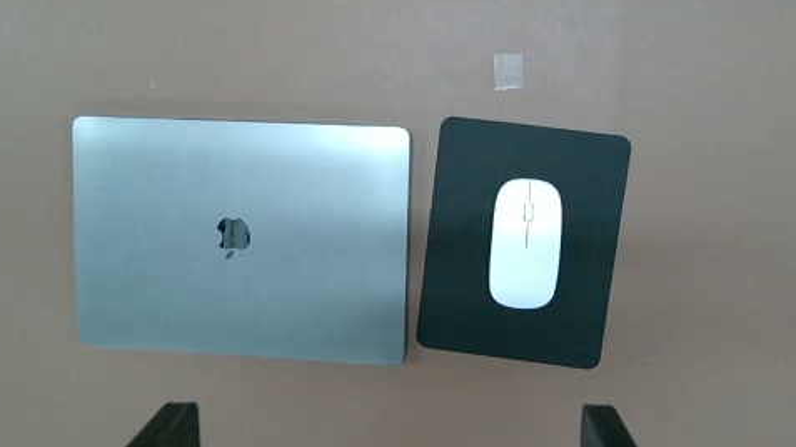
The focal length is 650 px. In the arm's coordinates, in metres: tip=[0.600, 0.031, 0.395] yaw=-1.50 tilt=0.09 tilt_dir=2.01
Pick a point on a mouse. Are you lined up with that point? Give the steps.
Mouse: pixel (524, 231)
Where the gripper would land: (461, 191)
Error right in the image ≈ 0.055 m
Error up in the image ≈ -0.035 m
Image right, in the arm's axes = (cos(yaw), sin(yaw)) = (cos(-1.50), sin(-1.50)) = (0.071, -0.997)
Image up, in the arm's axes = (-sin(yaw), cos(yaw)) = (0.997, 0.071)
Move = error right * image right + error up * image up = 0.055 * (0.071, -0.997) + (-0.035) * (0.997, 0.071) = (-0.031, -0.057) m
New position = tip + move = (0.600, 0.031) + (-0.031, -0.057) = (0.569, -0.026) m
Distance to move = sqrt((-0.031)^2 + (-0.057)^2) = 0.065 m
Lined up (within 0.02 m)? 0.065 >= 0.02, so no
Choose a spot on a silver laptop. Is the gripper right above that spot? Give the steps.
Silver laptop: pixel (232, 236)
Where the gripper would land: (461, 191)
Error right in the image ≈ -0.201 m
Error up in the image ≈ -0.037 m
Image right, in the arm's axes = (cos(yaw), sin(yaw)) = (cos(-1.50), sin(-1.50)) = (0.071, -0.997)
Image up, in the arm's axes = (-sin(yaw), cos(yaw)) = (0.997, 0.071)
Move = error right * image right + error up * image up = -0.201 * (0.071, -0.997) + (-0.037) * (0.997, 0.071) = (-0.051, 0.198) m
New position = tip + move = (0.600, 0.031) + (-0.051, 0.198) = (0.549, 0.229) m
Distance to move = sqrt((-0.051)^2 + 0.198^2) = 0.204 m
Lined up (within 0.02 m)? 0.204 >= 0.02, so no
